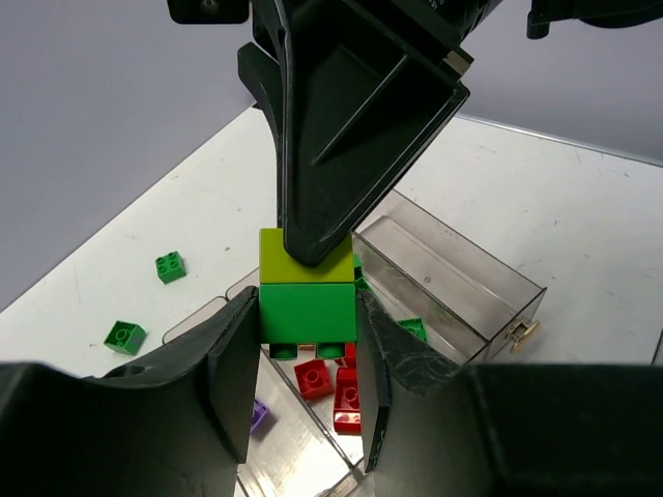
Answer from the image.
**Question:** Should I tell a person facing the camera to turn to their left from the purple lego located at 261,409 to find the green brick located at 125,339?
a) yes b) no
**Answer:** b

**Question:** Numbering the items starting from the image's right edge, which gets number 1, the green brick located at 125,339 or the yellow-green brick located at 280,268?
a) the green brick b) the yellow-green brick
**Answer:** b

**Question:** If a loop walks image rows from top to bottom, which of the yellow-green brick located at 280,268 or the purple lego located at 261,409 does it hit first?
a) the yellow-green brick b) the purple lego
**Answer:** a

